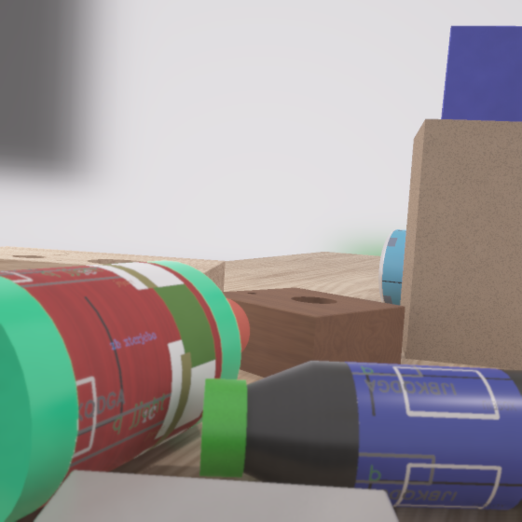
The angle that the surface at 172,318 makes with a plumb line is 33°.
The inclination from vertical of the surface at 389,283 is 17°.
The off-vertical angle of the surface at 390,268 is 4°.
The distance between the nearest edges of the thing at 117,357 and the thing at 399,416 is 0.4cm.
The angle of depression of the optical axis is 4°.
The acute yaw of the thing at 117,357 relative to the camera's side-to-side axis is 64°.
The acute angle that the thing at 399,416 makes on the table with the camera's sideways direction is 4°.
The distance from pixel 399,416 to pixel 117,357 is 8.3cm.
